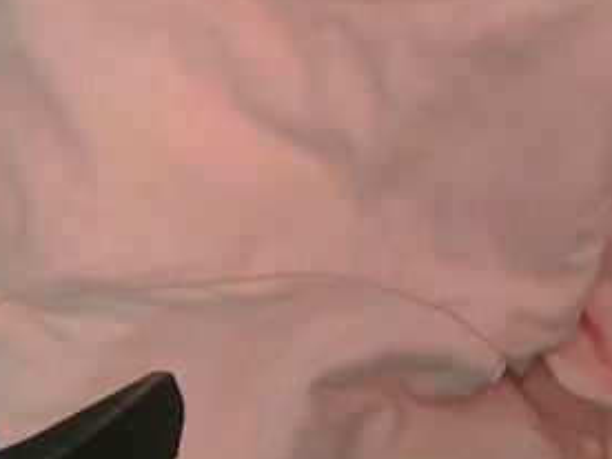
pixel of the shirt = (x=302, y=72)
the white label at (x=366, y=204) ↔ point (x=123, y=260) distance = no white label in this image
